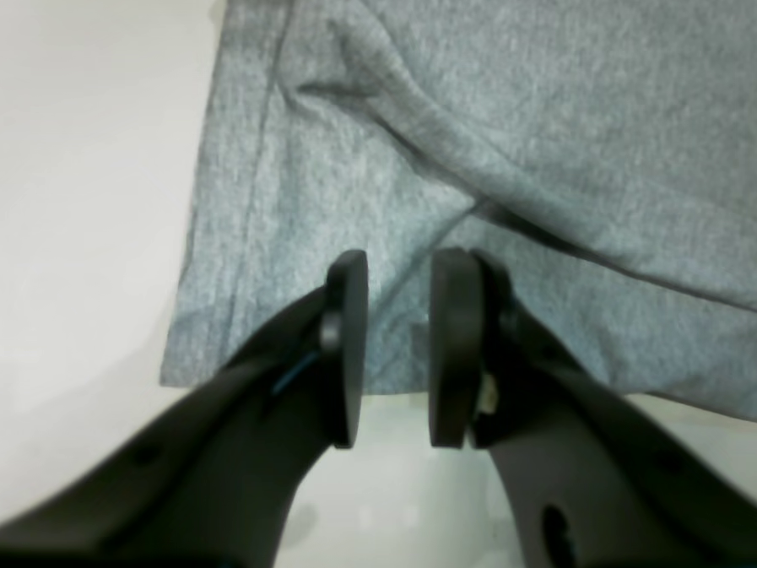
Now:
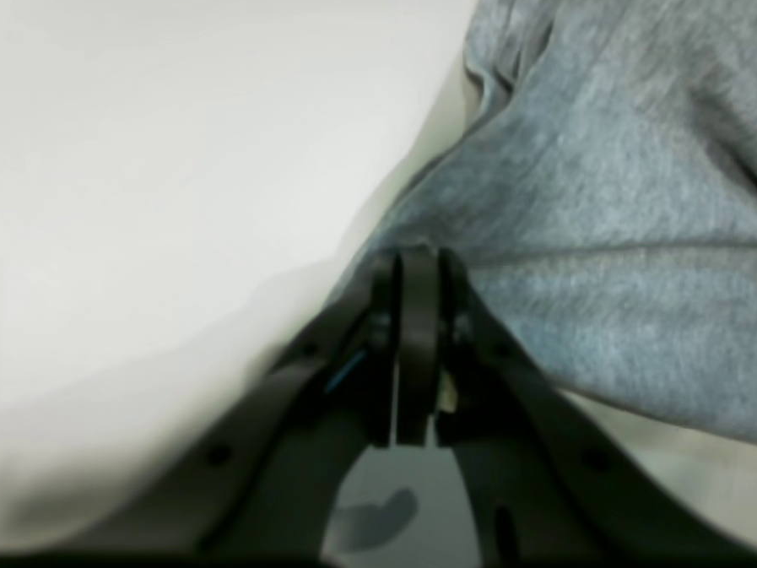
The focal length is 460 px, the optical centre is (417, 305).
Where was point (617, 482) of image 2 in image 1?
on the gripper
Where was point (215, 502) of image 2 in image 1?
on the gripper
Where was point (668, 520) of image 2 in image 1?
on the gripper
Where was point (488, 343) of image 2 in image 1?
on the gripper
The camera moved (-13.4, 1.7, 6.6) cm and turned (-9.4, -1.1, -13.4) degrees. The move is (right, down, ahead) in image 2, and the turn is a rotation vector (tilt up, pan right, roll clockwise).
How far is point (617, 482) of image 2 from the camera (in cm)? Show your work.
Match in image 1: it moves with the camera, so can't triangulate
Estimated depth ≈ 6.1 cm
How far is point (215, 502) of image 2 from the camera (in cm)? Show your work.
Match in image 1: it moves with the camera, so can't triangulate
Estimated depth ≈ 5.5 cm
